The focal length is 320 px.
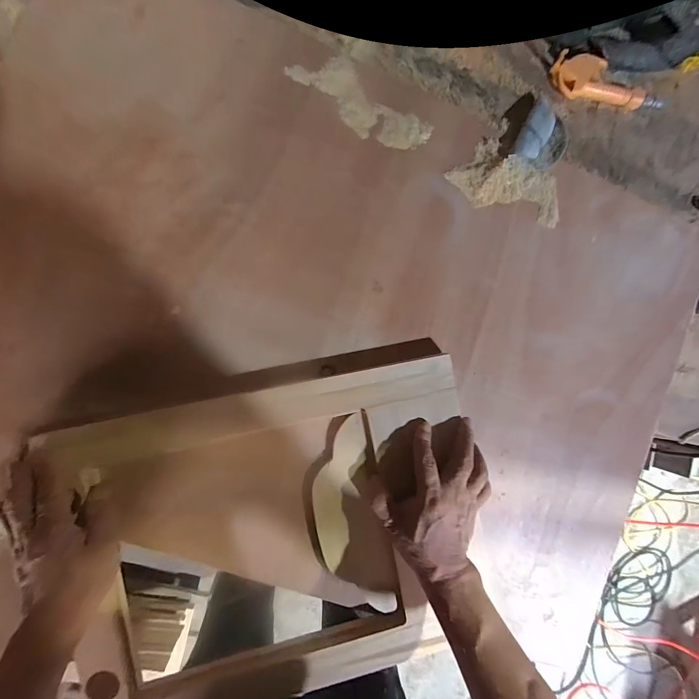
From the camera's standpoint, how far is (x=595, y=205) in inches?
17.06

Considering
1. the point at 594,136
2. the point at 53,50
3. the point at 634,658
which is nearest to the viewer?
the point at 53,50

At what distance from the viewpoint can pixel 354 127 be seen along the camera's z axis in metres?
0.394

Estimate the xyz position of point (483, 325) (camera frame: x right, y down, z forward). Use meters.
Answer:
(0.176, -0.031, 0.418)

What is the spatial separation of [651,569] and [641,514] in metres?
0.252

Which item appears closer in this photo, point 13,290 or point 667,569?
point 13,290

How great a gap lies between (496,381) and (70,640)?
1.696 feet

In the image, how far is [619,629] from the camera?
135.1 centimetres

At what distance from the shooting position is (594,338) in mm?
426

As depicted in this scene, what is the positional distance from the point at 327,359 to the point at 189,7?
0.445 metres

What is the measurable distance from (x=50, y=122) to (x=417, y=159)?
0.417 meters

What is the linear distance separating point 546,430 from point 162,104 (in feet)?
2.034

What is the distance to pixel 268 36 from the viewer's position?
38.7 cm

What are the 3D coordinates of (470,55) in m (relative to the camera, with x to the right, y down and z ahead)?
(0.164, -0.397, 0.430)

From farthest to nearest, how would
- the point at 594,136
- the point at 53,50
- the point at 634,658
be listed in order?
the point at 634,658 > the point at 594,136 > the point at 53,50

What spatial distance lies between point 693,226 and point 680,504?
5.049 ft

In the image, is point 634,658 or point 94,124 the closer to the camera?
point 94,124

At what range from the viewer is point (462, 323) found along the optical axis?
41.1cm

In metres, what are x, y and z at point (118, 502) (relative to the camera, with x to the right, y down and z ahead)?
(-0.253, 0.168, 0.347)

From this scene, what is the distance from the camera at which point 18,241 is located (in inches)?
13.71

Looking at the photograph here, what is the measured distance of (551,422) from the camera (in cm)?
42.4

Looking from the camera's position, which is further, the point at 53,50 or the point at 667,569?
the point at 667,569

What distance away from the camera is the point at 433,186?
0.404 metres
